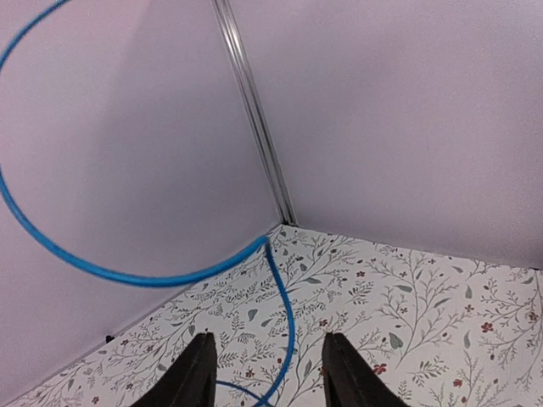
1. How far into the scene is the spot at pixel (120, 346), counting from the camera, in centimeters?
about 47.6cm
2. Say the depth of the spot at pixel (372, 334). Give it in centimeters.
about 36.6cm
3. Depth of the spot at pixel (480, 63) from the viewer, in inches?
about 12.9in
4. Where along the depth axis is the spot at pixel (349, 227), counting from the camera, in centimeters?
about 69.2cm
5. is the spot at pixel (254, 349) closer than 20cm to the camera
no
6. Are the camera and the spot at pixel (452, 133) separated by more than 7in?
yes
